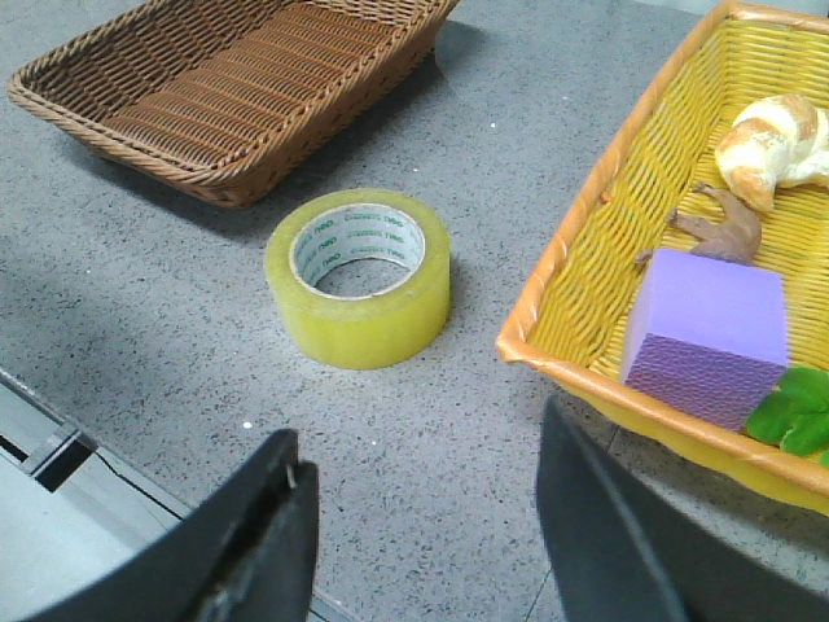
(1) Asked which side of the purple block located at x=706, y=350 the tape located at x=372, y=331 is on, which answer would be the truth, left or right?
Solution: left
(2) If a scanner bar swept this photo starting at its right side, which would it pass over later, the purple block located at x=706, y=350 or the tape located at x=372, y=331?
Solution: the tape
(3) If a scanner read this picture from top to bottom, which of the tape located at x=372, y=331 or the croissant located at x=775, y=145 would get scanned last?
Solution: the tape
